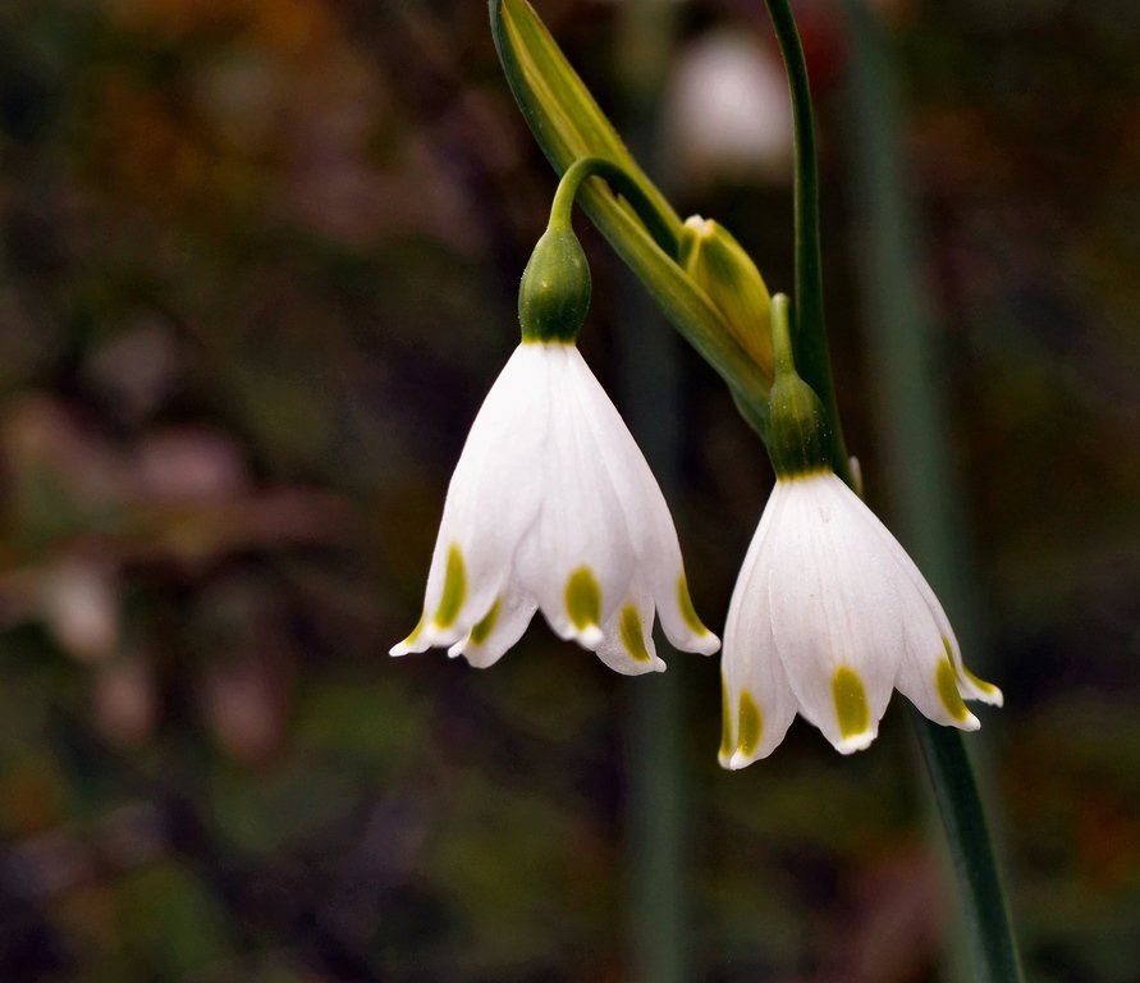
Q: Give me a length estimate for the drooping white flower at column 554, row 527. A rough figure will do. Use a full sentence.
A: The object referred to as the drooping white flower at column 554, row 527 is roughly 2 cm long.
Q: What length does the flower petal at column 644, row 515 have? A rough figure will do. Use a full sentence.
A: Judging from the image, the flower petal at column 644, row 515 is about 2 cm long.
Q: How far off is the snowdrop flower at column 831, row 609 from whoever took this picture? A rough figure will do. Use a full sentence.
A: The distance between the lens and the snowdrop flower at column 831, row 609 is 14 cm.
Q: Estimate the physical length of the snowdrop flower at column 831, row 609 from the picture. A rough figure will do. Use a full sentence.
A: In real life, the snowdrop flower at column 831, row 609 is about 3 cm long.
